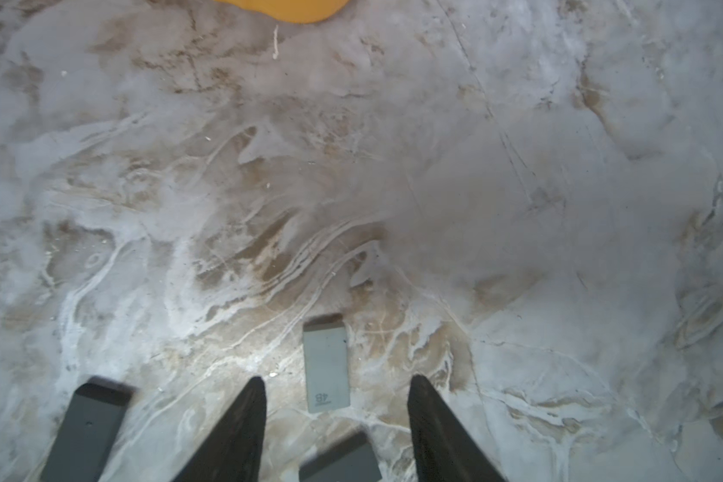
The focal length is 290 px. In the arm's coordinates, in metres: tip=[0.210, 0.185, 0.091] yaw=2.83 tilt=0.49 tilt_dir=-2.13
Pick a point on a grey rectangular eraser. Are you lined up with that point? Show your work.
Grey rectangular eraser: pixel (323, 337)
Spot straight below the gripper: (325, 322)
Error right in the picture: about -0.001 m
Error up in the picture: about -0.008 m
Picture right, in the arm's axes = (cos(yaw), sin(yaw)) = (cos(2.83), sin(2.83)) = (-0.952, 0.307)
Picture up, in the arm's axes = (-sin(yaw), cos(yaw)) = (-0.307, -0.952)
Move = error right * picture right + error up * picture up = -0.001 * (-0.952, 0.307) + (-0.008) * (-0.307, -0.952) = (0.003, 0.007) m
New position = tip + move = (0.210, 0.185) + (0.003, 0.007) = (0.213, 0.192) m
Distance to move = sqrt(0.003^2 + 0.007^2) = 0.008 m
Lined up (within 0.02 m)? 0.008 < 0.02, so yes
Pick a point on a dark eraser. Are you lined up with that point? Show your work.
Dark eraser: pixel (97, 408)
Spot straight below the gripper: (325, 322)
Error right in the picture: about -0.116 m
Error up in the picture: about -0.035 m
Picture right, in the arm's axes = (cos(yaw), sin(yaw)) = (cos(2.83), sin(2.83)) = (-0.952, 0.307)
Picture up, in the arm's axes = (-sin(yaw), cos(yaw)) = (-0.307, -0.952)
Move = error right * picture right + error up * picture up = -0.116 * (-0.952, 0.307) + (-0.035) * (-0.307, -0.952) = (0.121, -0.002) m
New position = tip + move = (0.210, 0.185) + (0.121, -0.002) = (0.331, 0.183) m
Distance to move = sqrt(0.121^2 + (-0.002)^2) = 0.121 m
Lined up (within 0.02 m)? 0.121 >= 0.02, so no
